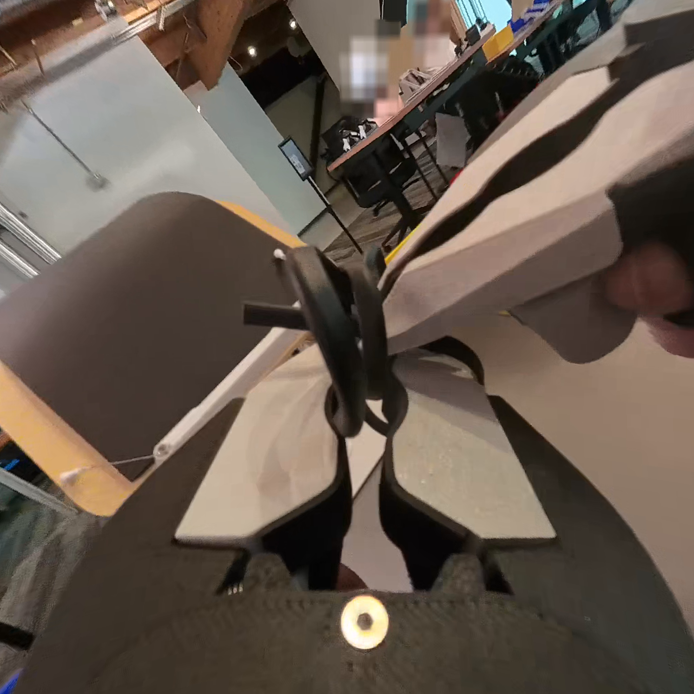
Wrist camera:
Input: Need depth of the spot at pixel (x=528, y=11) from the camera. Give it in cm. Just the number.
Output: 291.0
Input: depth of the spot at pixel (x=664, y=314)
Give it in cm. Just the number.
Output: 8.4
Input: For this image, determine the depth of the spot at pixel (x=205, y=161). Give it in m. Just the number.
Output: 4.570
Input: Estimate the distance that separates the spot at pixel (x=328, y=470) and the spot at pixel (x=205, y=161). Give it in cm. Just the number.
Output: 523.9
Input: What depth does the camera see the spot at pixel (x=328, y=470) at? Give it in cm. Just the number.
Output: 7.4
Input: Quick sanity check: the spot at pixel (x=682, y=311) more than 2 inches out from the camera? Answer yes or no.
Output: Yes
